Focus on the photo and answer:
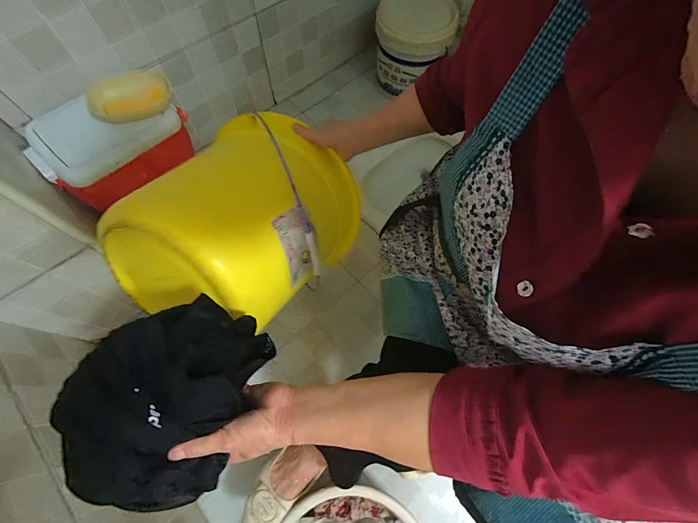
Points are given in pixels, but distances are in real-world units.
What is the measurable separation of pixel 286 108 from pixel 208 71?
0.941 feet

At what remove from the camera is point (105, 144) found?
0.614m

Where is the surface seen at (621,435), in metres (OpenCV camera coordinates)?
(0.167, 0.106, 0.192)

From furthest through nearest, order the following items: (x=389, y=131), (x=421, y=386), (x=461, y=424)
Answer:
1. (x=389, y=131)
2. (x=421, y=386)
3. (x=461, y=424)

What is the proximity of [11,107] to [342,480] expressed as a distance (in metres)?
0.985

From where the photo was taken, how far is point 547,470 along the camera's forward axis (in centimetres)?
22.1

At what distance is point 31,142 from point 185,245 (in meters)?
0.473

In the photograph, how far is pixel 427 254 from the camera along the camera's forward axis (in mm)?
403

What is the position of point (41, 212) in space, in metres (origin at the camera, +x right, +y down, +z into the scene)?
(-0.466, -0.074, 0.476)

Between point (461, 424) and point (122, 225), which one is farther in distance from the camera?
point (122, 225)

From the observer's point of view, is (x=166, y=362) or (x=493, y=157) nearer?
(x=493, y=157)

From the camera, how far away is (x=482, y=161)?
0.778 ft

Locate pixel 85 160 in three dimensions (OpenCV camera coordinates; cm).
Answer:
(-50.1, -19.2, 59.8)

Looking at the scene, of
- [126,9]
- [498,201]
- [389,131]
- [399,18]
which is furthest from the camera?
[399,18]

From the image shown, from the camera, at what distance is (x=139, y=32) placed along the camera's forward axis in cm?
72.0

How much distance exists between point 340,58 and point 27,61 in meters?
0.945

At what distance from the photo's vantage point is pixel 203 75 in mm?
864

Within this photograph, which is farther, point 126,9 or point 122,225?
point 126,9

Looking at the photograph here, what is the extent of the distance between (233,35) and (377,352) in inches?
36.96

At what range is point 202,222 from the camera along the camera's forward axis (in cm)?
46.0

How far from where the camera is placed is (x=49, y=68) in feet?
2.112

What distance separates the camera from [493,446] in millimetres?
239
